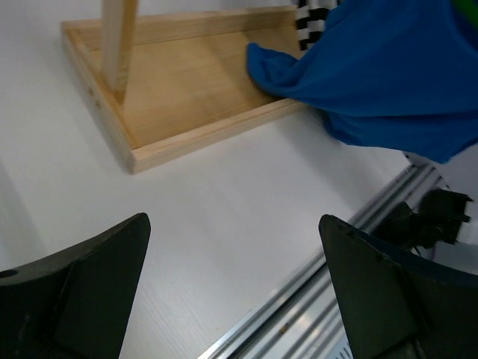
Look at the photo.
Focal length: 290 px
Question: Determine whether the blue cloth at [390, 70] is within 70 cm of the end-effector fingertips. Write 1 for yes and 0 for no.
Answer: 1

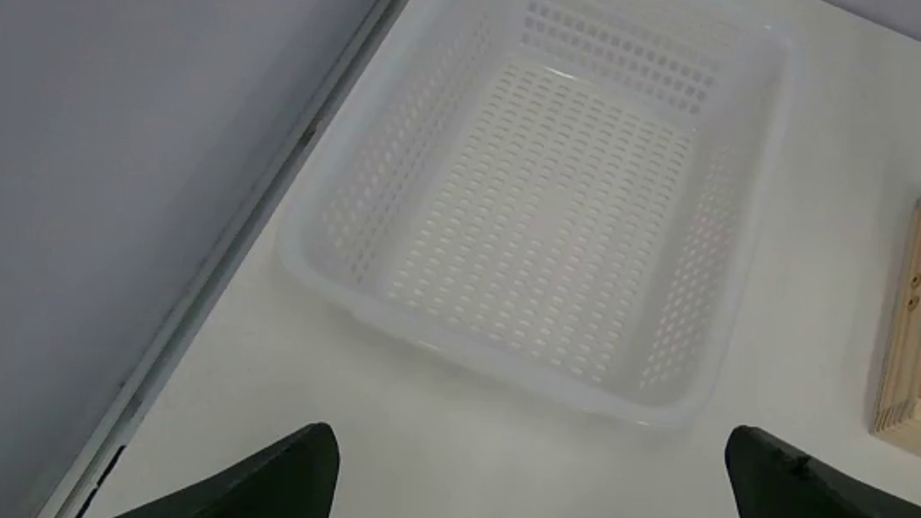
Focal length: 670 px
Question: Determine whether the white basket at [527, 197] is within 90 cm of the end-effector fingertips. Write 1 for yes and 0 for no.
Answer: 1

